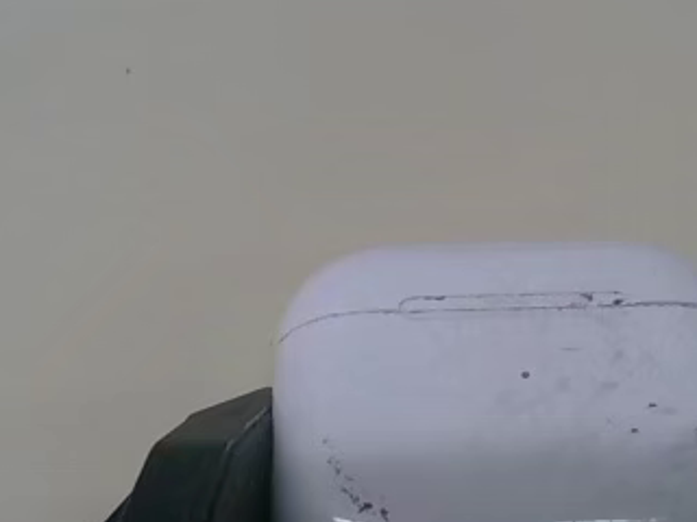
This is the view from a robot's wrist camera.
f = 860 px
- Estimate how far from the lens the spot at (406, 449) is. Give it in cm.
- 7.6 centimeters
- Estimate how far from the lens the spot at (201, 433) is. Give it in cm.
- 8.2 centimeters
- Estimate how far from the lens the spot at (356, 257) is. Give it in cm.
- 9.7 centimeters
- Estimate how far from the lens the spot at (292, 490) is. Give it in cm.
- 7.9 centimeters
- Estimate how far from the lens the spot at (360, 255) is. Give it in cm.
- 9.7 centimeters
- Estimate how far from the lens the spot at (340, 425) is. Give it in cm.
- 7.9 centimeters
